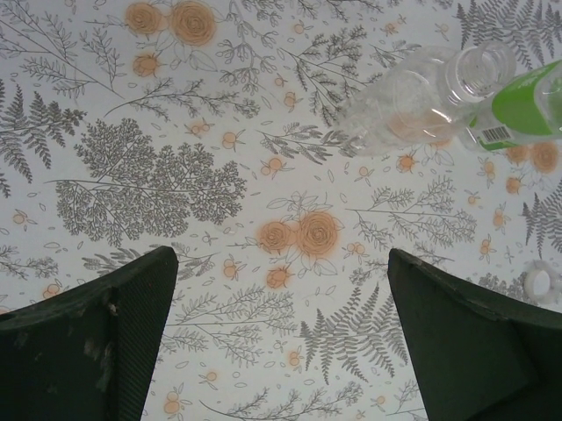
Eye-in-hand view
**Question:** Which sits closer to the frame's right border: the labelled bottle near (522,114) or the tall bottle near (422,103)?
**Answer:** the labelled bottle

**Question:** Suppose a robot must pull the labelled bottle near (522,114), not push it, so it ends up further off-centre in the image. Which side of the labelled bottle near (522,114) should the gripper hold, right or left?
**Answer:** right

